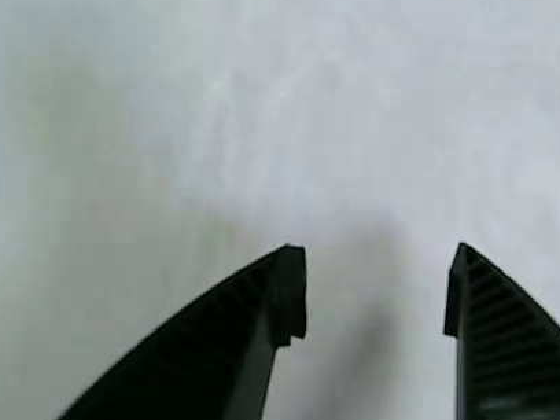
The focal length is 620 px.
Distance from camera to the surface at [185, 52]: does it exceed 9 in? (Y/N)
N
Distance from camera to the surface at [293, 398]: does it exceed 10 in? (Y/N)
N
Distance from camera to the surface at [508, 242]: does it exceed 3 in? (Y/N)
Y
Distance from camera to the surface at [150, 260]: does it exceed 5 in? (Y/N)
Y
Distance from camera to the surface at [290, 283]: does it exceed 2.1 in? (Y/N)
Y
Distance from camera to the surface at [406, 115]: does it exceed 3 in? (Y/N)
Y
